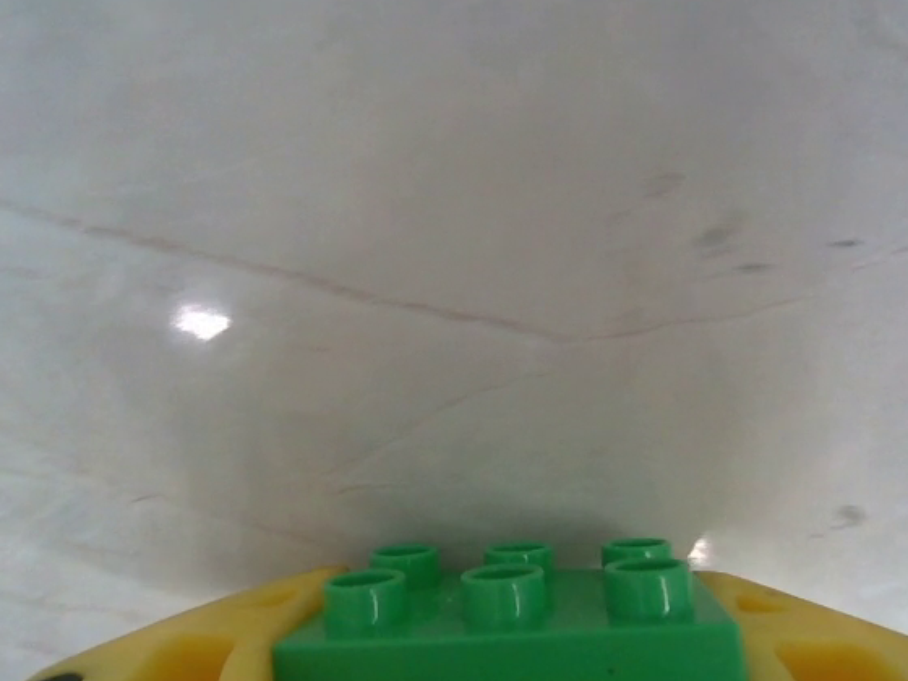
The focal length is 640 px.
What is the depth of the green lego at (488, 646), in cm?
6.6
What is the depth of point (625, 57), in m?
0.070
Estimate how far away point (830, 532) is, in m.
0.099
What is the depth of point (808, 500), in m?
0.096
